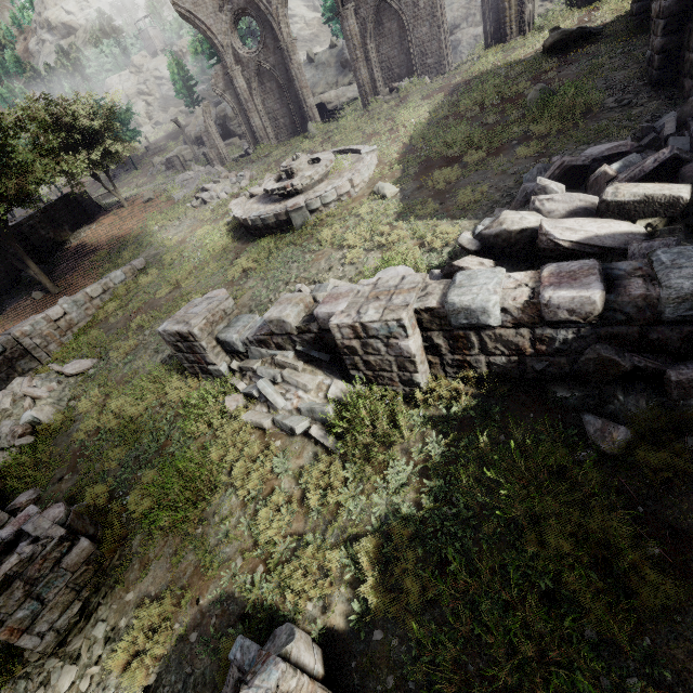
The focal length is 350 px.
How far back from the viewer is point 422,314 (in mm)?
5023

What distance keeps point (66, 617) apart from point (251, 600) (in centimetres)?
323

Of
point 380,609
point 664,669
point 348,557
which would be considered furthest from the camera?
point 348,557

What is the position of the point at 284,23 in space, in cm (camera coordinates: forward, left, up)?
(2005, 360, 1870)

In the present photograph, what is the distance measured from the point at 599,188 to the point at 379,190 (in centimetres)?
666

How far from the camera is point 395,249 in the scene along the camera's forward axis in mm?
8914

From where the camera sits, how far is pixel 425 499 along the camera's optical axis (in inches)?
177

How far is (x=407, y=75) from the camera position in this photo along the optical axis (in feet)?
65.3

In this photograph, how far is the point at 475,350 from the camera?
5.06 m

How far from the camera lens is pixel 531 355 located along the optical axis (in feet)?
15.6

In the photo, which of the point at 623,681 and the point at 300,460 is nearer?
the point at 623,681

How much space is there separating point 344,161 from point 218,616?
14956 mm

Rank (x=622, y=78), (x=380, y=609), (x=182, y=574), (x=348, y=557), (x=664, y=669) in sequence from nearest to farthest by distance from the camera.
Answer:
(x=664, y=669) < (x=380, y=609) < (x=348, y=557) < (x=182, y=574) < (x=622, y=78)

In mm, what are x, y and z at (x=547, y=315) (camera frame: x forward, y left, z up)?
(4242, -2459, 378)

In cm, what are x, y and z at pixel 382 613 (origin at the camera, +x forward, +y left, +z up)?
(400, -42, -308)

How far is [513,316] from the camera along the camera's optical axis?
14.7 feet

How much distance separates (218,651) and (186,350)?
215 inches

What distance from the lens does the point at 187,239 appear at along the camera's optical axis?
651 inches

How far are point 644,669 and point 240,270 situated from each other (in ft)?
39.4

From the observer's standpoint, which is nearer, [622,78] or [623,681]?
[623,681]

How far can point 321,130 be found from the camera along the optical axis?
21031mm

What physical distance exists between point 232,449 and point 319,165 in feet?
36.2

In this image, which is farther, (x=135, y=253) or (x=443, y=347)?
(x=135, y=253)
